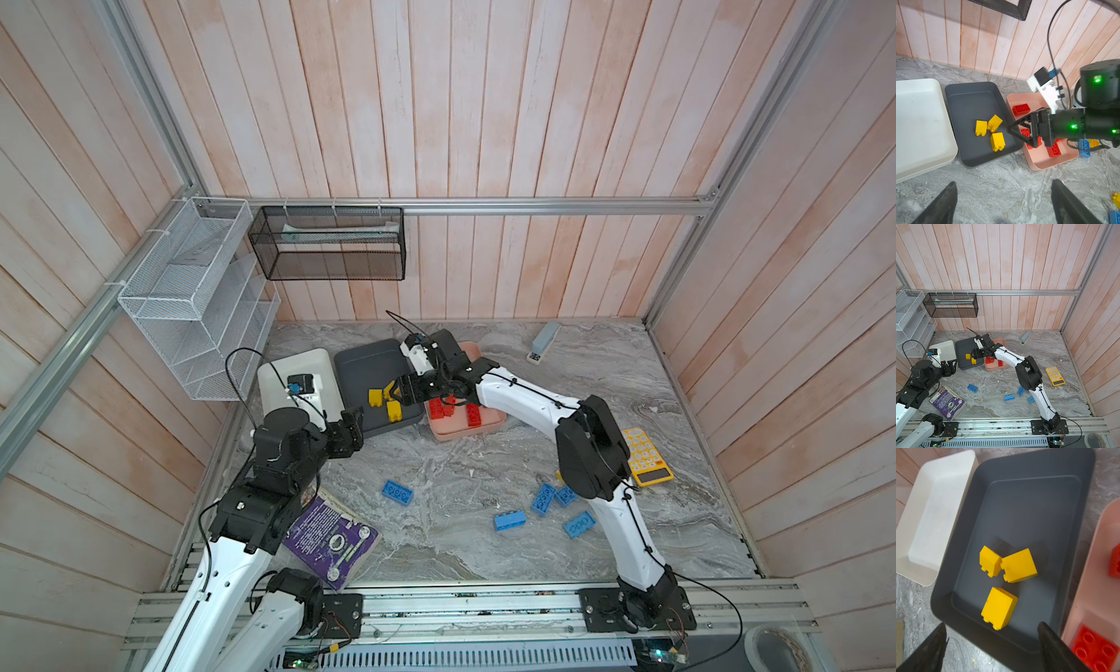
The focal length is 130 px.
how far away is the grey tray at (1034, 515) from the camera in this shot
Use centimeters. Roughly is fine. 21 centimeters
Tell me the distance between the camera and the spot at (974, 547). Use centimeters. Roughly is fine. 24 centimeters
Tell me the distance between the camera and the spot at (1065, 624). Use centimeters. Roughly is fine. 13 centimeters
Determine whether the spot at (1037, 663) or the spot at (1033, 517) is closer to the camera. the spot at (1037, 663)
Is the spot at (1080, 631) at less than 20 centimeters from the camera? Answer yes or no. yes
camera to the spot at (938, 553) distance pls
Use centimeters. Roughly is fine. 26 centimeters
